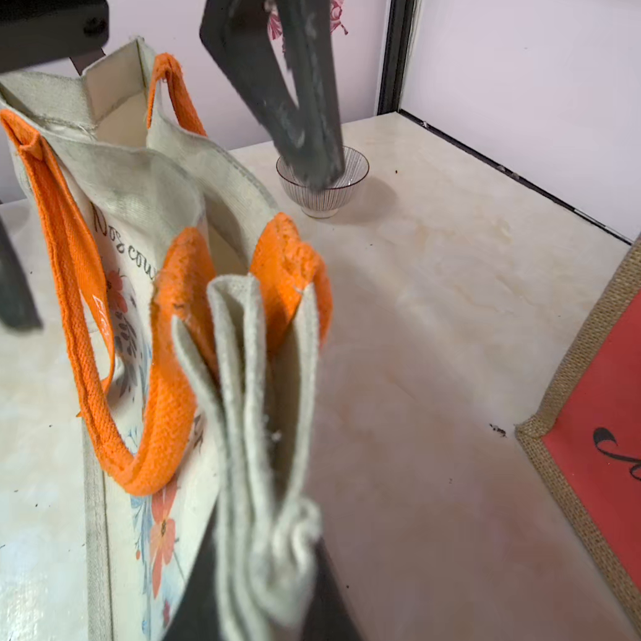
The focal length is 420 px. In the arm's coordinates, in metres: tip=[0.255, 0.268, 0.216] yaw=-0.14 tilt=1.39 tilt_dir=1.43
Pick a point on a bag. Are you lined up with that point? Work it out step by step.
Bag: at (195, 355)
Where the gripper would land if it went straight down: (264, 502)
Offset right in the image ≈ -0.015 m
Offset up in the image ≈ 0.017 m
Image right, in the arm's axes = (cos(yaw), sin(yaw)) = (cos(-0.14), sin(-0.14)) = (0.990, -0.140)
Image up, in the arm's axes = (-sin(yaw), cos(yaw)) = (0.140, 0.990)
Move = offset right × image right + offset up × image up = -0.015 × (0.990, -0.140) + 0.017 × (0.140, 0.990) = (-0.012, 0.019) m
New position = tip + move = (0.255, 0.268) + (-0.012, 0.019) = (0.243, 0.287) m
Distance to move = √((-0.012)² + 0.019²) = 0.022 m
Lined up (within 0.02 m)? 0.022 ≥ 0.02, so no
